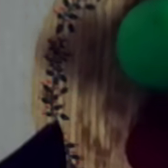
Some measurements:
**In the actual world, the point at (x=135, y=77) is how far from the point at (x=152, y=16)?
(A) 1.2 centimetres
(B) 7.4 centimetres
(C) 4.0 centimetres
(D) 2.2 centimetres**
(C) 4.0 centimetres

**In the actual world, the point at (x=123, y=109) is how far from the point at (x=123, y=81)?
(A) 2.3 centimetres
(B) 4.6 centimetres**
(A) 2.3 centimetres

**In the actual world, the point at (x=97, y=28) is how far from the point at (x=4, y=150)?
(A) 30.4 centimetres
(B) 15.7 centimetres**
(B) 15.7 centimetres

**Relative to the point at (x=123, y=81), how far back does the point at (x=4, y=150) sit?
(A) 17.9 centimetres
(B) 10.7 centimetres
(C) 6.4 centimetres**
(C) 6.4 centimetres

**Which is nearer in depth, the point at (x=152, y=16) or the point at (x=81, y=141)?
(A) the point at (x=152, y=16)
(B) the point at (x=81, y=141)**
(A) the point at (x=152, y=16)

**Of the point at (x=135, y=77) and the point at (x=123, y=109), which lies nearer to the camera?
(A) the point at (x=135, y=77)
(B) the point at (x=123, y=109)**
(A) the point at (x=135, y=77)

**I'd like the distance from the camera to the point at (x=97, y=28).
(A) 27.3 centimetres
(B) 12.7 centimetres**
(A) 27.3 centimetres

